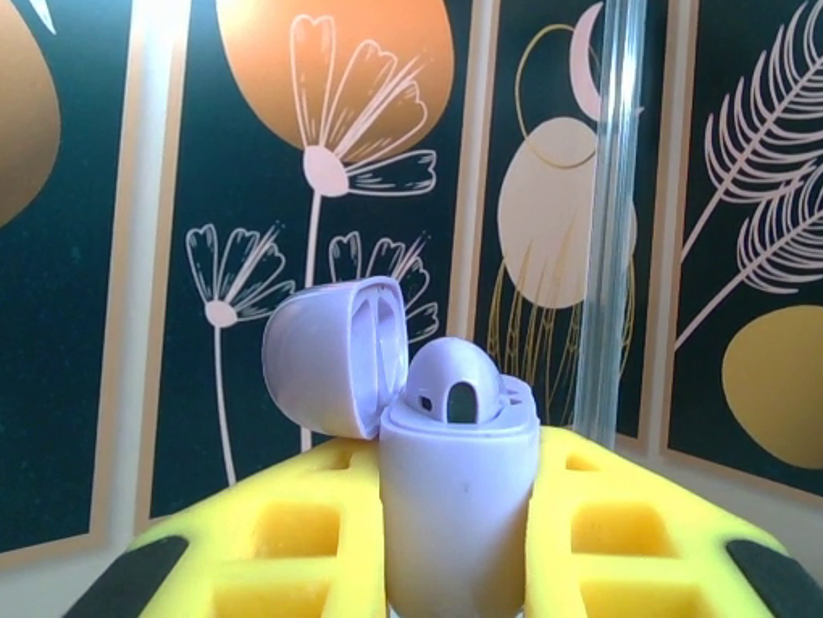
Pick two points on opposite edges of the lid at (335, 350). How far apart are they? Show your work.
True size ≈ 2.0 cm
Opposite edges: (335, 284), (335, 436)
Size in pixels = 436 - 284 = 152 px
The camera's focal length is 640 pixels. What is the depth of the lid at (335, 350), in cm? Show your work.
Depth = focal length × true size / size in pixels = 640 × 2.0 / 152 = 8.4 cm
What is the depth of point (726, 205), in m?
0.78
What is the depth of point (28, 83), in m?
0.44
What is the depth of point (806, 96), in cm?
72.1
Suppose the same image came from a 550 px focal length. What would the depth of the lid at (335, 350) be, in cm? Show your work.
Depth = focal length × true size / size in pixels = 550 × 2.0 / 152 = 7.2 cm
